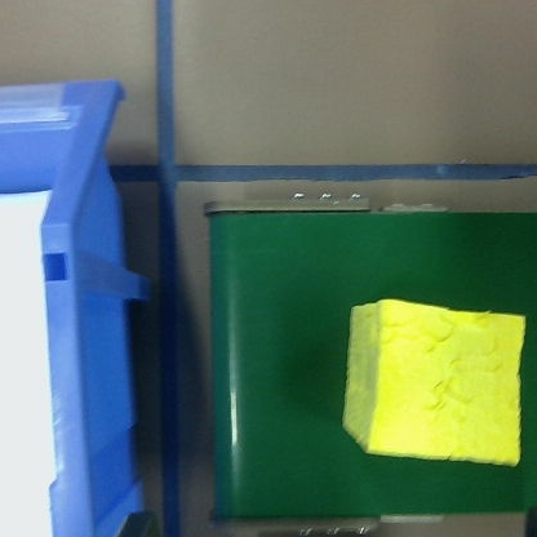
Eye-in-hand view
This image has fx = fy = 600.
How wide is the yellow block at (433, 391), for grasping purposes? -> around 8 centimeters
